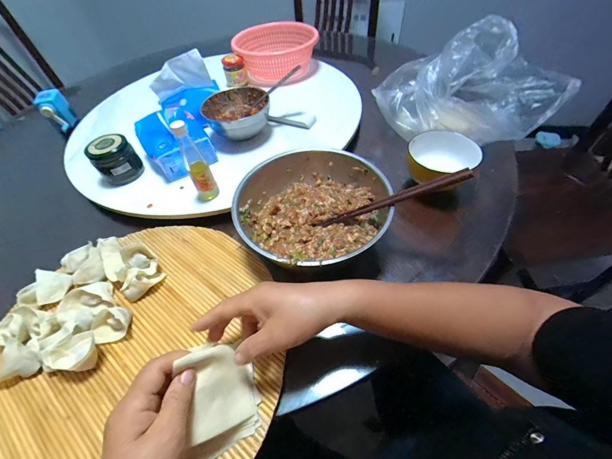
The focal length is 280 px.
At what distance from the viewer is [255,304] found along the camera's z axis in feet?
0.898

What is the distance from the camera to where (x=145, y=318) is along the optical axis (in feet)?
1.243

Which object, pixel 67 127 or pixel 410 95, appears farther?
pixel 67 127

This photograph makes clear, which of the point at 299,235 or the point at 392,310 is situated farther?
the point at 299,235

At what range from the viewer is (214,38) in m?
1.862

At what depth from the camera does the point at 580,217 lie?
1.023m

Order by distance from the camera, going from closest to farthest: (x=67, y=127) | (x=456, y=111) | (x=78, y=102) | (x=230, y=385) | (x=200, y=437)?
1. (x=200, y=437)
2. (x=230, y=385)
3. (x=456, y=111)
4. (x=67, y=127)
5. (x=78, y=102)

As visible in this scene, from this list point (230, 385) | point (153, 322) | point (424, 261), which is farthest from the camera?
point (424, 261)

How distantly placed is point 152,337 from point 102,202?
0.961 ft

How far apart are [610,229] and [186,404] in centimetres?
139.4

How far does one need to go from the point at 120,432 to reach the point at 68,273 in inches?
11.86

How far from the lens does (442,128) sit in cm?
51.9

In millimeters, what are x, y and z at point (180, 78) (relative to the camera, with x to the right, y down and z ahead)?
(-257, -309, 581)

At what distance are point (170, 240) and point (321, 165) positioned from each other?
10.98 inches

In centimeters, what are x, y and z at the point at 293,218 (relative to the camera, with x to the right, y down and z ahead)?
(-2.0, -1.7, 44.6)

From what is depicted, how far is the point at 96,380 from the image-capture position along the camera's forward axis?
1.100ft

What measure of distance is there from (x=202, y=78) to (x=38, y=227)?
0.433m

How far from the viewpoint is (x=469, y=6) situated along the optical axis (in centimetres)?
88.0

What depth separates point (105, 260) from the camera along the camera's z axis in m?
0.410

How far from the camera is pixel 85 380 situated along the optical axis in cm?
33.6

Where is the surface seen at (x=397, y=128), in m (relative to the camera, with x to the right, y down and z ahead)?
(0.193, -0.212, 0.595)

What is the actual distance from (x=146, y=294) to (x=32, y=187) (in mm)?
422

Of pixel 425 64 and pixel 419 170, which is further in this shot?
pixel 425 64
